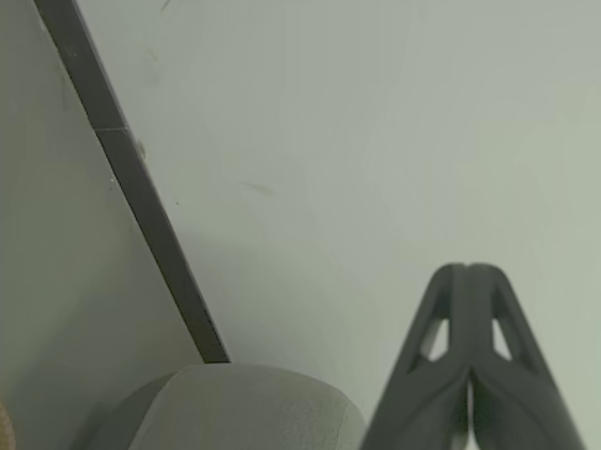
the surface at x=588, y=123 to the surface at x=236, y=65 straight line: 0.443 m
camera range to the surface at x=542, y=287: 0.832 m
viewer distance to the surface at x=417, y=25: 0.704 m
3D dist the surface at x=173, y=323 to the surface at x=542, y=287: 0.600 m
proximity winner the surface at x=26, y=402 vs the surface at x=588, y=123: The surface at x=588, y=123
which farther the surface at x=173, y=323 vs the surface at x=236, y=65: The surface at x=173, y=323
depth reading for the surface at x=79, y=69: 0.842 m
